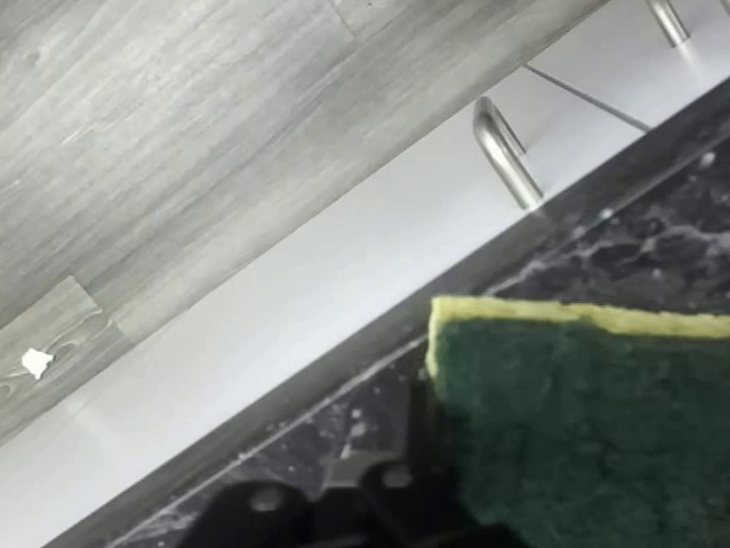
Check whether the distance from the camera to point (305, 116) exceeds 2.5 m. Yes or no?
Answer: no
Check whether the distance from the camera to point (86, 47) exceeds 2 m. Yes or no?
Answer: no
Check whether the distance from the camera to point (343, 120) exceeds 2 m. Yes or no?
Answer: no
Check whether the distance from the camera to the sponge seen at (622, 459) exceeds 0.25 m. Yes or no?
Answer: no
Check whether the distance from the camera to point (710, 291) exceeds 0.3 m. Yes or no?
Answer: no
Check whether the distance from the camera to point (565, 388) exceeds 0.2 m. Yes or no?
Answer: no
